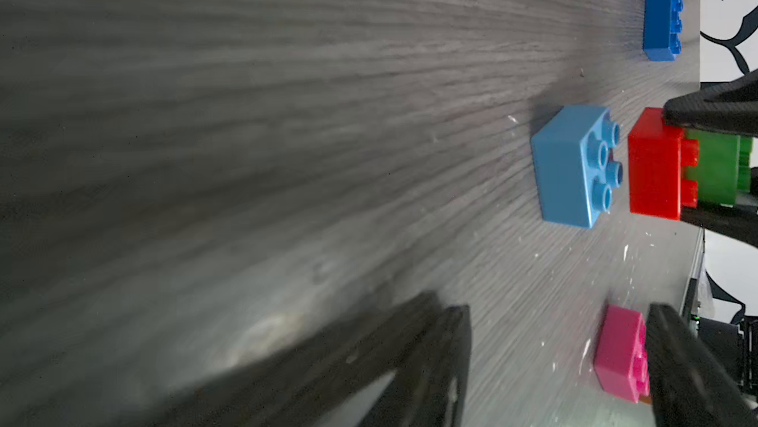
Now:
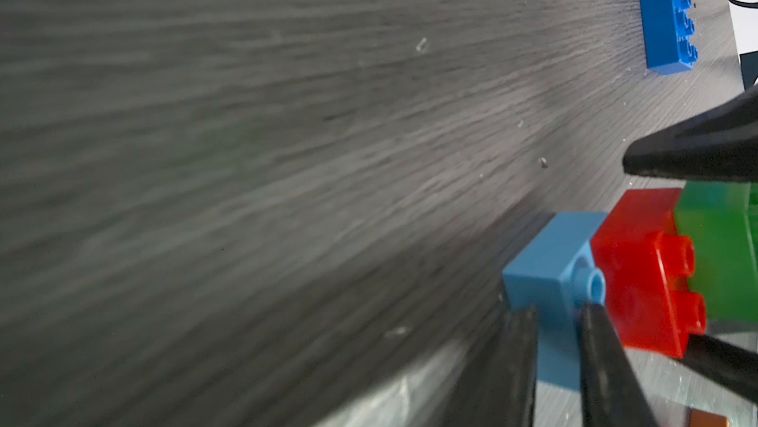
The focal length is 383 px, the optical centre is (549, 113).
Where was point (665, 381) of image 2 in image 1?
[617, 283]
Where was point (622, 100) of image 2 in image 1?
[624, 62]
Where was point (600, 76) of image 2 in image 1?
[615, 35]
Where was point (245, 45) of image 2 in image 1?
out of view
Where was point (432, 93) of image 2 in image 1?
out of view
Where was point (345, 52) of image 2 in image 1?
out of view
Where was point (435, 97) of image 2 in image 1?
out of view
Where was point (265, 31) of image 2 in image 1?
out of view
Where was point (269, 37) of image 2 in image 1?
out of view
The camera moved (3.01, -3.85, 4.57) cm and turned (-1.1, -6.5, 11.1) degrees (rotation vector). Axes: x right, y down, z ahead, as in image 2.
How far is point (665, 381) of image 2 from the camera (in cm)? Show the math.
Same point in image 1: (617, 283)
Lens distortion: small, but non-square pixels can throw off triangulation
Depth by eye ≈ 18.0 cm
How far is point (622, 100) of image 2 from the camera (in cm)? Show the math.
Same point in image 1: (624, 62)
Lens distortion: small
Corrected for the turn = (624, 62) rotated by (1.1, 6.5, -11.1) degrees = (658, 35)
Shift in y = 35 - 100 = -65 px
Pixels from centre = 35 - 113 = -78 px
Depth = (focal length · move down - pixels from centre · move ahead) / shift = (383 · (-3.85) - (-78) · 4.57) / (-65) = (-1474.55 - (-356.46)) / (-65) = -1118.09 / (-65) = 17.2 cm
